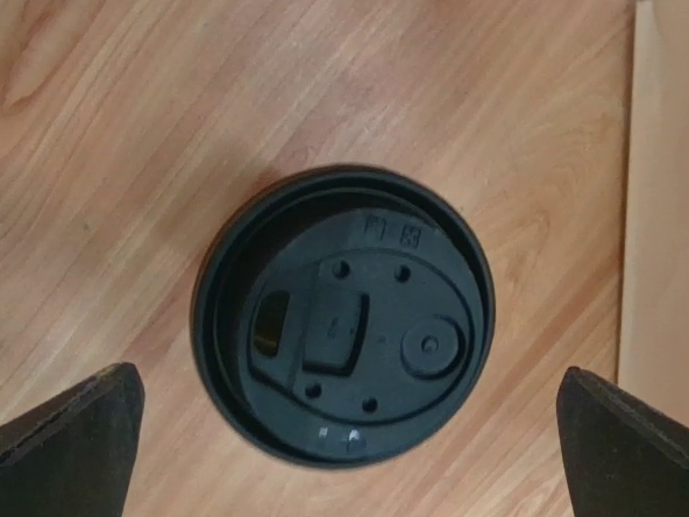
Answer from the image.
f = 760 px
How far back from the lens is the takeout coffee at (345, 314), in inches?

8.0 in

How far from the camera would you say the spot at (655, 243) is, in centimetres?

34.3 cm

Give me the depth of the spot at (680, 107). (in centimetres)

33.1 cm

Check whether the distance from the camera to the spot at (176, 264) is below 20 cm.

no

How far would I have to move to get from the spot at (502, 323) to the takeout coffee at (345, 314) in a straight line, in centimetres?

14.8 cm

